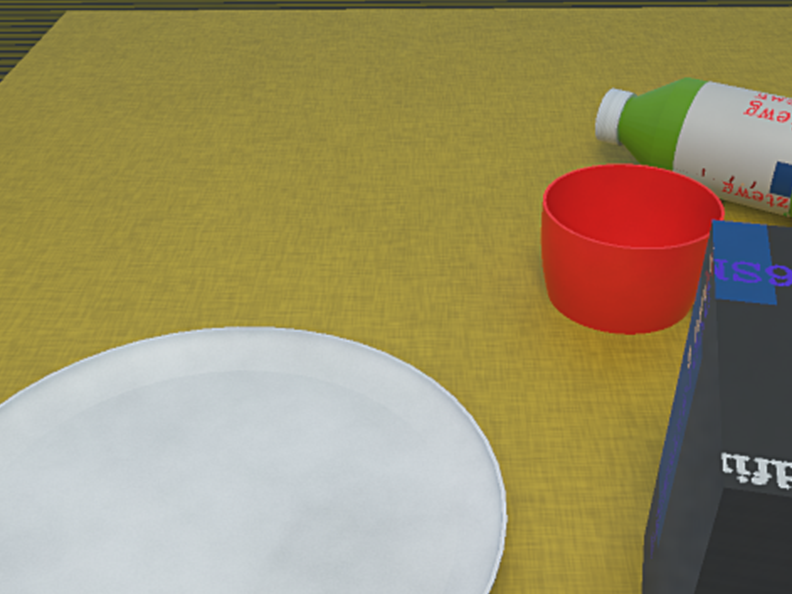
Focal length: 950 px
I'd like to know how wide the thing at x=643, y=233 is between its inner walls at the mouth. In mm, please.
78 millimetres
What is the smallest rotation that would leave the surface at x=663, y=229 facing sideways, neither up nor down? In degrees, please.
8 deg
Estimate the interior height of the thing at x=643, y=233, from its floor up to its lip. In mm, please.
45 millimetres
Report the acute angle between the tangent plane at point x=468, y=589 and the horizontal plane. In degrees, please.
26 deg
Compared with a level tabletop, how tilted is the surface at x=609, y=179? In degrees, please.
89 deg
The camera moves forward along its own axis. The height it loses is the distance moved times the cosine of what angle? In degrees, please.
57 deg
